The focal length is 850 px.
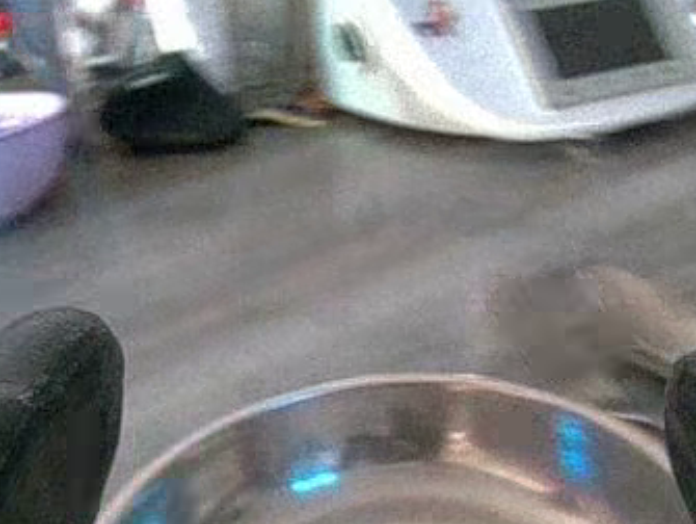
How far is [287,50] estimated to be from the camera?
0.69 m

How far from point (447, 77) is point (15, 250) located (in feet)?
0.89

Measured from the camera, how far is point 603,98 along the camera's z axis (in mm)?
528

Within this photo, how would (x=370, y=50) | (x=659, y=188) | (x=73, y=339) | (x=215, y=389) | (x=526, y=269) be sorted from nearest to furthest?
(x=73, y=339) < (x=215, y=389) < (x=526, y=269) < (x=659, y=188) < (x=370, y=50)

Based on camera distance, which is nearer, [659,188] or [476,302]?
[476,302]

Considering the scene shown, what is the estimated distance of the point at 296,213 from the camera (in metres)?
0.49

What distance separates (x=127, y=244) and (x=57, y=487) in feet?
1.32

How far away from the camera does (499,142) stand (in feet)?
1.89

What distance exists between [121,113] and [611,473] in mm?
476

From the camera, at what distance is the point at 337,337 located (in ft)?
1.16

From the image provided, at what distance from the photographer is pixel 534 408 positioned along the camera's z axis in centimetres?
24.0

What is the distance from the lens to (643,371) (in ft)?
1.00

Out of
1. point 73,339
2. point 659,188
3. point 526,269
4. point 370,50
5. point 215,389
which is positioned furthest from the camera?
point 370,50

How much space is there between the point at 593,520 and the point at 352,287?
7.60 inches

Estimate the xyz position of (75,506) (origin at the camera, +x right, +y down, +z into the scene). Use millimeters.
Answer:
(-28, 25, 83)

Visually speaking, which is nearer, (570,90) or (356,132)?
(570,90)

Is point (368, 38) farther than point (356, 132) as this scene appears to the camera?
No

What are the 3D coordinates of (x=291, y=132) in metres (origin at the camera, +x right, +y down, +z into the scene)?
(-0.043, -0.096, 0.634)

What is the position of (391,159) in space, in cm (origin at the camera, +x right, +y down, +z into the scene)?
(2.9, -6.8, 56.5)

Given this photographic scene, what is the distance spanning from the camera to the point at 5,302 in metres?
0.41

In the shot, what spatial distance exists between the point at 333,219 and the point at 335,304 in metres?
0.11

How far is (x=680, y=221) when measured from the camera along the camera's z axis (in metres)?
0.43

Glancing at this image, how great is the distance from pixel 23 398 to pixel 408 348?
272mm
